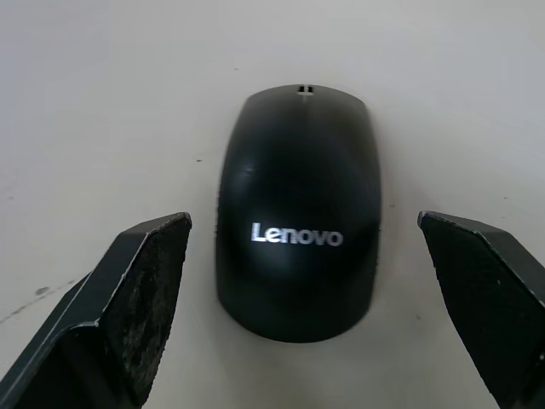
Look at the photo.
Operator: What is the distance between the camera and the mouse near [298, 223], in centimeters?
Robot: around 9.8 centimeters
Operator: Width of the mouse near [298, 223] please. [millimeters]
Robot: around 50 millimeters
